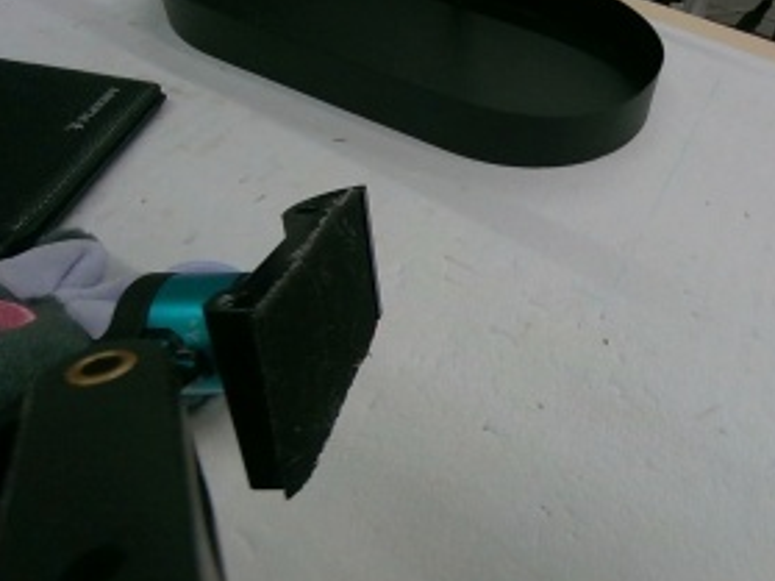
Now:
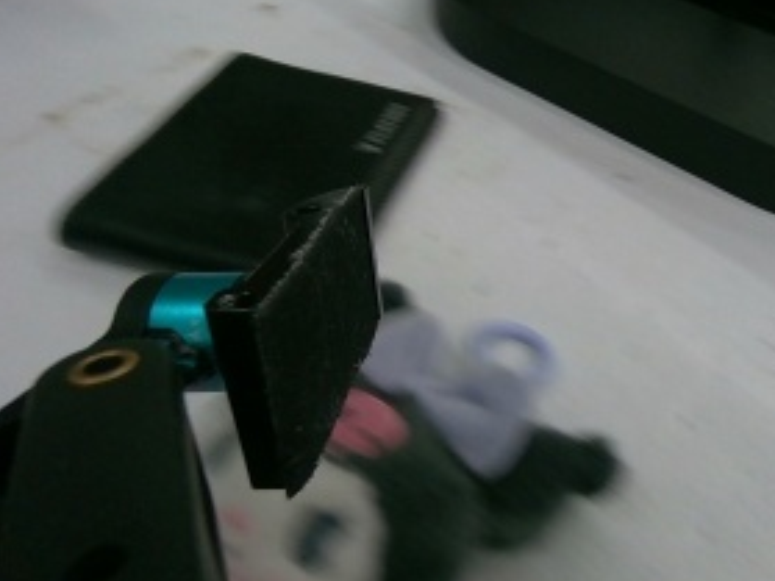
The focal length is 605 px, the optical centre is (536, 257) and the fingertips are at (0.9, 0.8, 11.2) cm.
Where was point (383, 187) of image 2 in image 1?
[97, 161]
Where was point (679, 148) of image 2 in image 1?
[392, 113]
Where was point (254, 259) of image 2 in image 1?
out of view
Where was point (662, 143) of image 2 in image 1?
[378, 110]
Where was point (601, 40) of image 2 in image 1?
[336, 30]
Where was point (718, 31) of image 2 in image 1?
[450, 19]
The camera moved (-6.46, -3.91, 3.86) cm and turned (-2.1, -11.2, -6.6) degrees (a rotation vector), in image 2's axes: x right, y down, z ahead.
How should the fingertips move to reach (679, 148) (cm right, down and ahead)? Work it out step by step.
Same point in image 1: (392, 113)
Lens distortion: small
Without the rotation = (392, 113) rotated by (2.1, 11.2, 6.6) degrees = (530, 84)
Parallax in x = 530 − 679 = -149 px
Pixels from centre = 530 − 536 = -6 px
Depth = (focal length × move right − pixels from centre × move ahead) ÷ parallax = (605 × (-6.46) − (-6) × 3.86) ÷ (-149) = (-3908.3 − (-23.16)) ÷ (-149) = -3885.14 ÷ (-149) = 26.1 cm
Right of the camera = (x − centre x) × depth ÷ focal length = (679 − 536) × 26.1 ÷ 605 = 6.2 cm
Down from the camera = (y − centre y) × depth ÷ focal length = (148 − 257) × 26.1 ÷ 605 = -4.7 cm
Offset = (right, down, depth) − fingertips = (6.2, -4.7, 26.1) − (0.9, 0.8, 11.2) = (5.3, -5.5, 14.9) cm
Between the fingers? no
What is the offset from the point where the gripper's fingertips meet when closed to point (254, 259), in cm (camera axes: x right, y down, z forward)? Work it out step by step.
Same point in image 1: out of view, so can't triangulate
Depth ≈ 19.5 cm
Right of the camera = (x − centre x) × depth ÷ focal length = (254 − 536) × 19.5 ÷ 605 = -9.1 cm
Down from the camera = (y − centre y) × depth ÷ focal length = (259 − 257) × 19.5 ÷ 605 = 0.1 cm
Offset = (right, down, depth) − fingertips = (-9.1, 0.1, 19.5) − (0.9, 0.8, 11.2) = (-10.0, -0.7, 8.3) cm
Between the fingers? no
